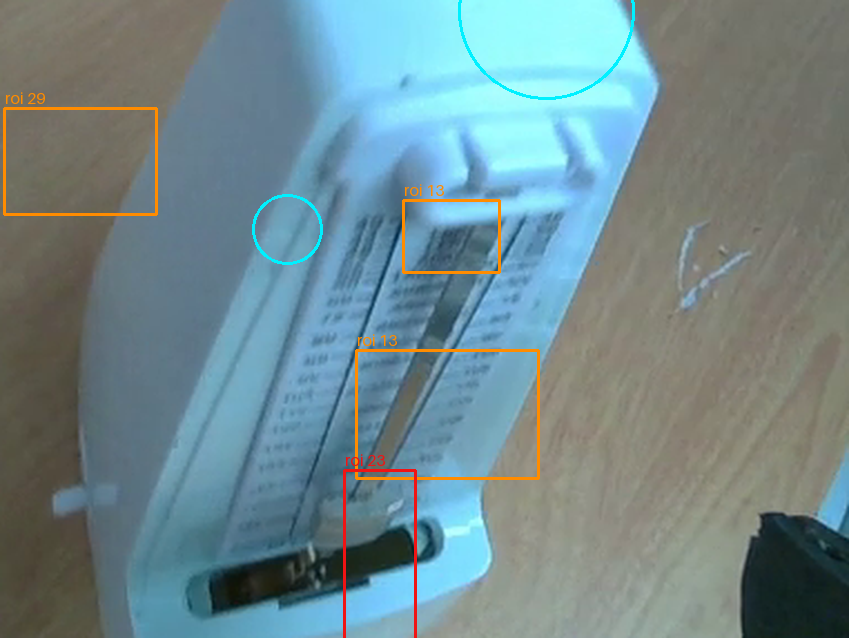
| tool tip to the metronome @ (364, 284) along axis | 20 mm |
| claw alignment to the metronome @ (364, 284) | right 0 mm and up 24 mm |
